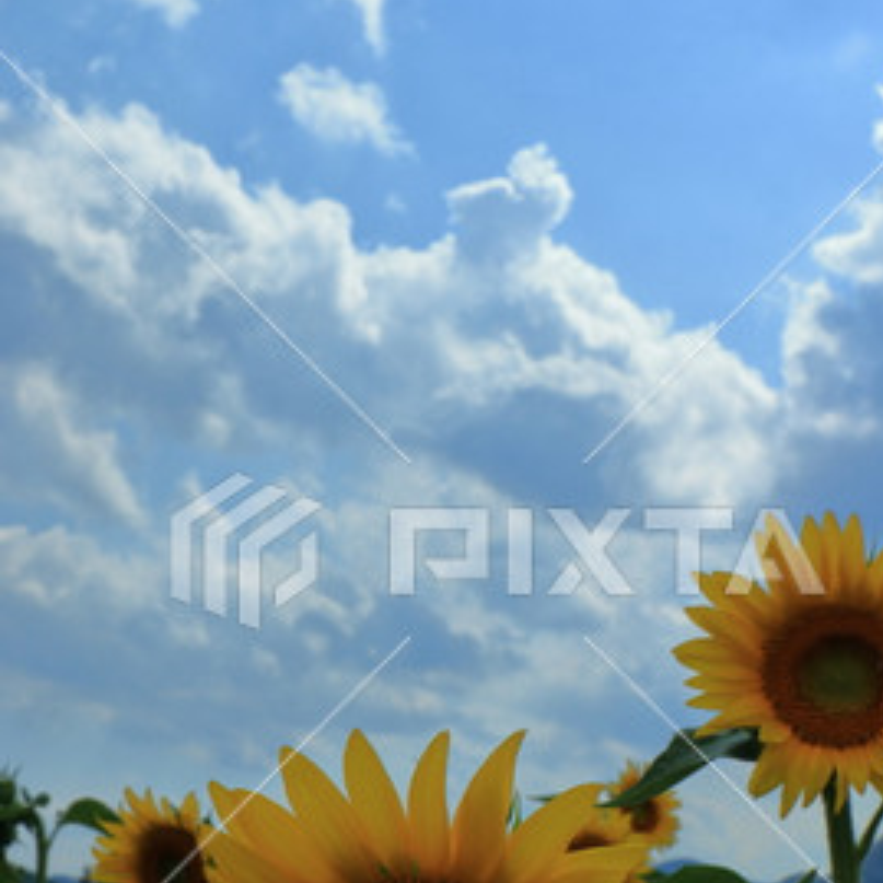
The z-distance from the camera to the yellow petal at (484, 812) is 30 in.
